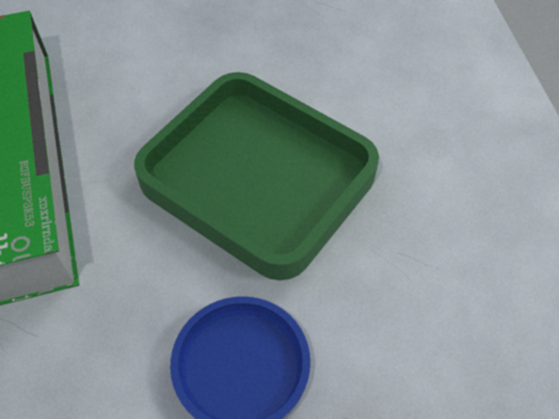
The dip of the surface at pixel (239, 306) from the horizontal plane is 77 degrees.
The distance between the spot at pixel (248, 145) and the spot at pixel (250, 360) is 11.0 centimeters.
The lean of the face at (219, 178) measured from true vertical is 90 degrees.
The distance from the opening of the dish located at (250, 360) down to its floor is 0.7 centimeters.
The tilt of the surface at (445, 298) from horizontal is 0 degrees.
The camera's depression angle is 57 degrees.
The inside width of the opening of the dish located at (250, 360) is 4.9 centimeters.
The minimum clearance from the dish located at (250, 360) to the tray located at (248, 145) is 1.4 centimeters.
